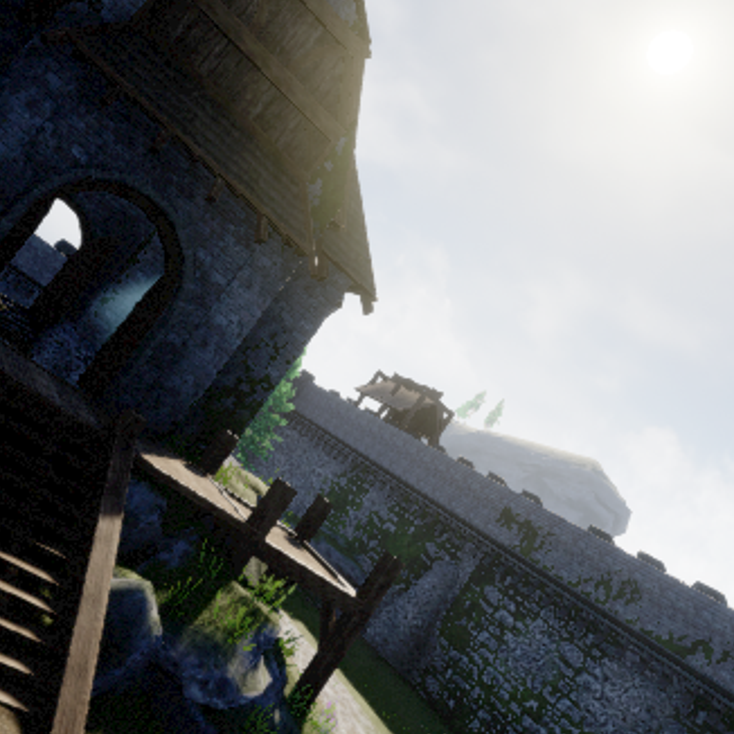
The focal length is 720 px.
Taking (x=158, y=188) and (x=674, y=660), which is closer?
(x=158, y=188)

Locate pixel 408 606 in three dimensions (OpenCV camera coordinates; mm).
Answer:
(1862, 11636, 36685)

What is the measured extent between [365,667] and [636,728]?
1038cm

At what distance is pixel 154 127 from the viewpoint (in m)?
12.8

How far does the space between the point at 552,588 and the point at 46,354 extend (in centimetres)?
2373

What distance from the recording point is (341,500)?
4710 cm

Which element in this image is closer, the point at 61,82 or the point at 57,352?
the point at 61,82

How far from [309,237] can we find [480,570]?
2658 cm

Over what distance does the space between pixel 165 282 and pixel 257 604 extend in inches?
245

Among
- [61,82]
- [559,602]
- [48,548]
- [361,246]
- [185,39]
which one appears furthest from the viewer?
[559,602]

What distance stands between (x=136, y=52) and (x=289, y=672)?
39.2 feet

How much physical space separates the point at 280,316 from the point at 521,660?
71.6 feet

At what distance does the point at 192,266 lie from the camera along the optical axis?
1349 centimetres

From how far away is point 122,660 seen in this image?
8.99 metres

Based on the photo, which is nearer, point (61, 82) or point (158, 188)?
point (61, 82)

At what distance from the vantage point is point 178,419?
1425 cm

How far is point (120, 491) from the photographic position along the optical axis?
1023cm

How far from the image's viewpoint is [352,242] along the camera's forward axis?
61.5ft

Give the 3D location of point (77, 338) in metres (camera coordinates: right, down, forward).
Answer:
(-8.59, -0.89, 20.63)

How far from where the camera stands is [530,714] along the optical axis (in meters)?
31.0

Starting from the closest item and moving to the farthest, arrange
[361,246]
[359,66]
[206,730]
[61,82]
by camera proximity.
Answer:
[206,730] < [61,82] < [359,66] < [361,246]

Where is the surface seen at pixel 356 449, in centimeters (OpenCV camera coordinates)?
(-89, 522, 4814)

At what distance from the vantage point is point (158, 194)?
12864 millimetres
